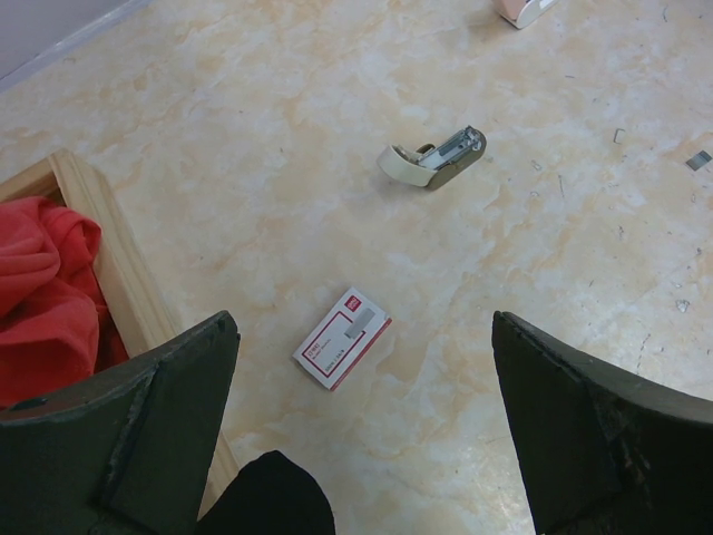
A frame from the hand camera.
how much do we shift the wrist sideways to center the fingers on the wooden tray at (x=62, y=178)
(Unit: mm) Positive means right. -241
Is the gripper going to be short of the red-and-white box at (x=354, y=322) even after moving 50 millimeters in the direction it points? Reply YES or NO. YES
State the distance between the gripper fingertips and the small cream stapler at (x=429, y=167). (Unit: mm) 215
